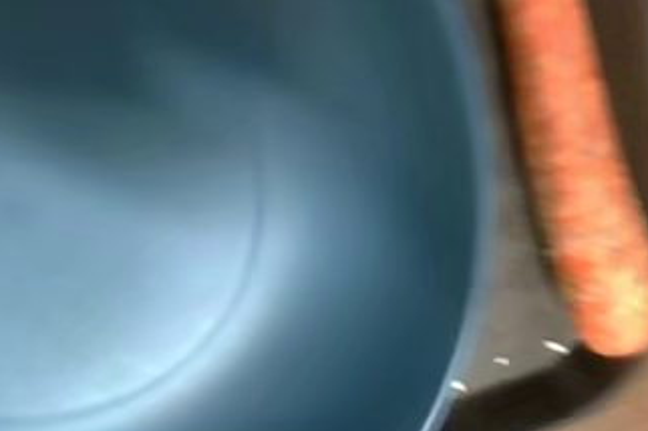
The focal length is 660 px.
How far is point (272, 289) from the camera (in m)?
0.162
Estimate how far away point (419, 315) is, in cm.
14.3
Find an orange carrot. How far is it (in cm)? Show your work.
Location: (588, 202)
Endpoints: (524, 138), (610, 114)
Apparent span = √((610 - 524)² + (138 - 114)²) = 89 px
Physical span ≈ 2.2 cm
Distance from the camera = focal length × physical span / apparent span = 660 × 2.2 / 89 = 16.3 cm
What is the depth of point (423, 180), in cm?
13.8
